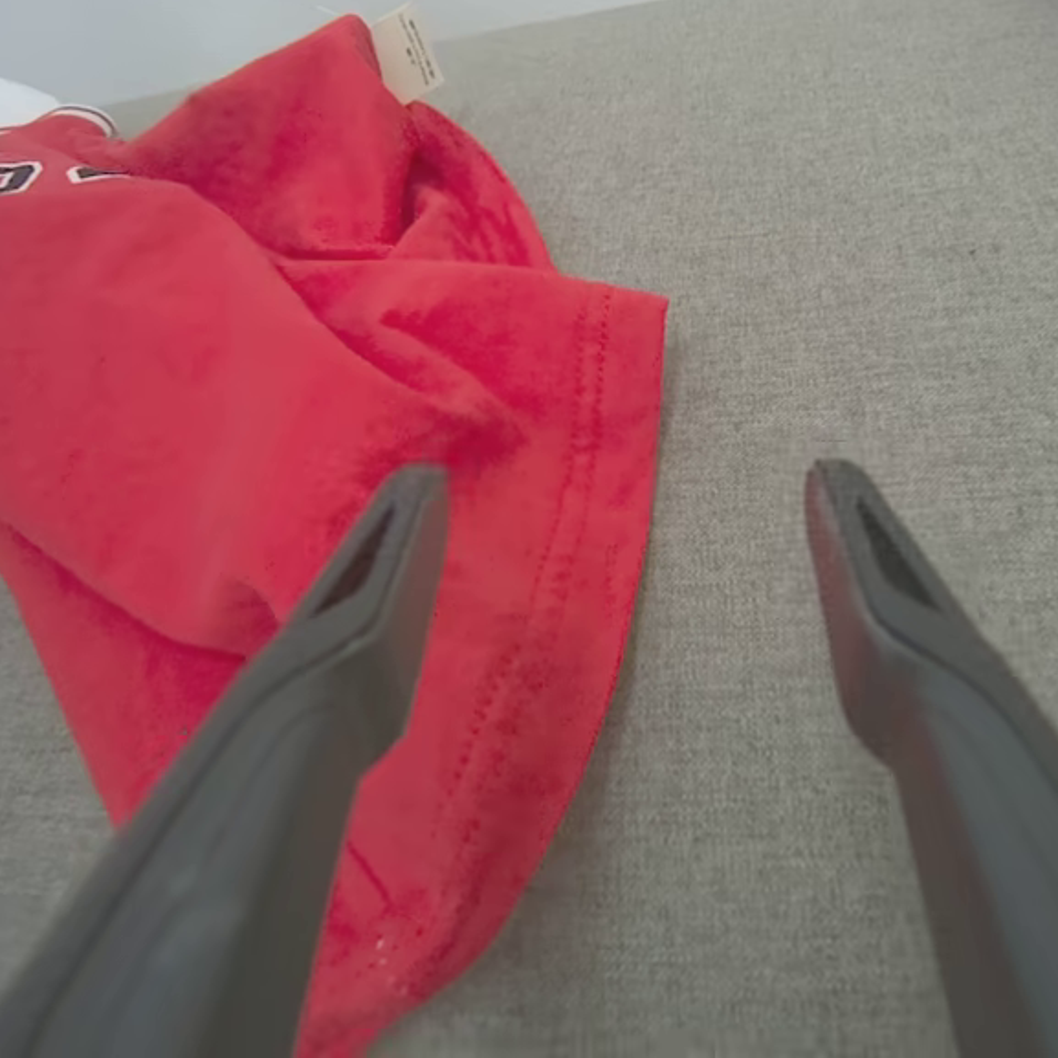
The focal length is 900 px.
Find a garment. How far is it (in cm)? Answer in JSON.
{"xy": [204, 318], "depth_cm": 20.3}
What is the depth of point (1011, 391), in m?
0.180
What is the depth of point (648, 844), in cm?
13.7
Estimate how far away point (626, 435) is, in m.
0.178
